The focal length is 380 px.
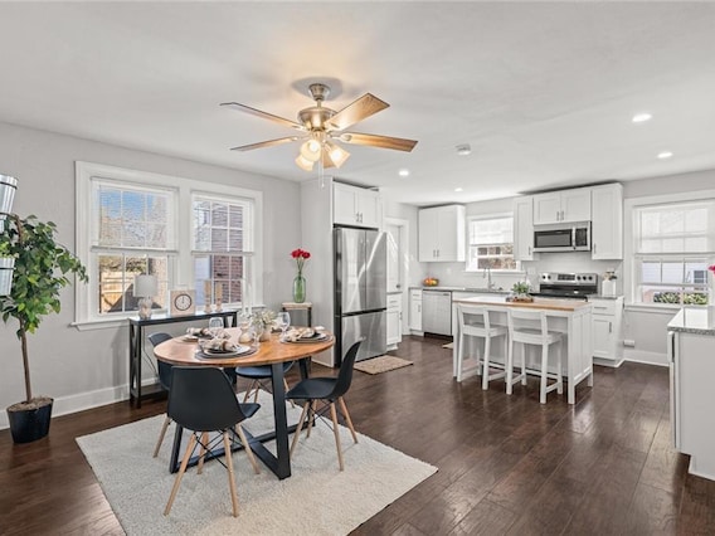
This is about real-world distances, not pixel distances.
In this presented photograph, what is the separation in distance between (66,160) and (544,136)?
448 cm

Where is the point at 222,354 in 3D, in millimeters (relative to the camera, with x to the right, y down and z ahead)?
(-835, 532, 2350)

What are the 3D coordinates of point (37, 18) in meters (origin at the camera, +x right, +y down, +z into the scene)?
(-1.60, -1.25, 1.89)

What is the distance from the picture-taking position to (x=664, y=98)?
9.30 feet

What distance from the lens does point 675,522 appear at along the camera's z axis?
2.06m

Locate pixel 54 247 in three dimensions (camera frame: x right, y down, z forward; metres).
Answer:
(-2.37, -0.16, 2.97)

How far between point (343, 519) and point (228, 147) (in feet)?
11.3

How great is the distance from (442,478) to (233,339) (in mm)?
1724

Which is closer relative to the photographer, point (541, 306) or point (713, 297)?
point (541, 306)

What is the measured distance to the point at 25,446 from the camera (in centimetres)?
286

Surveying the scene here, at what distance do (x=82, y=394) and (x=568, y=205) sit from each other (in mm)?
6501

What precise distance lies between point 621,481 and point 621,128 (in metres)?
2.87

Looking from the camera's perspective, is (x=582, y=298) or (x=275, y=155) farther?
(x=582, y=298)

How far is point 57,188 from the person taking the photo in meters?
3.48

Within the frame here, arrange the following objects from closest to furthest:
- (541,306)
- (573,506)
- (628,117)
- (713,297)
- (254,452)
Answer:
(573,506), (254,452), (628,117), (541,306), (713,297)

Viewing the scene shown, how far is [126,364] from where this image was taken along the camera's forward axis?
12.8ft

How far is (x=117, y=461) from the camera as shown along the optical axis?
2.63m

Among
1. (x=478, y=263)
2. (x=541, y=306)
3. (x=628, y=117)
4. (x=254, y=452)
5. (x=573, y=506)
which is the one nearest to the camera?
(x=573, y=506)

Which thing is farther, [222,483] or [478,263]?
[478,263]

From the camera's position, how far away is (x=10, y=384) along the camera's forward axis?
324 centimetres

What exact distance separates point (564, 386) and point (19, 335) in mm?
5201

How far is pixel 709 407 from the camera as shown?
2506mm

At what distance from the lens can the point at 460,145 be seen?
3896 millimetres
